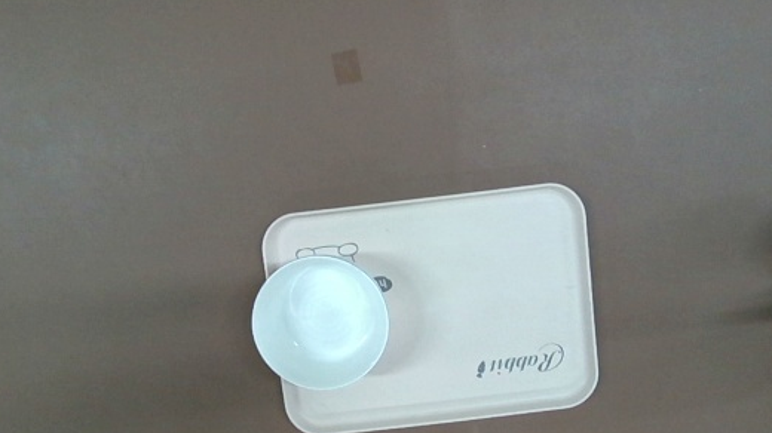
Which way, left or right, should the bowl at pixel (318, 322) be dragged across the image to reach the tray at pixel (508, 307)? -> right
Is the bowl at pixel (318, 322) thinner than 90 mm in width? Answer yes or no. -> no
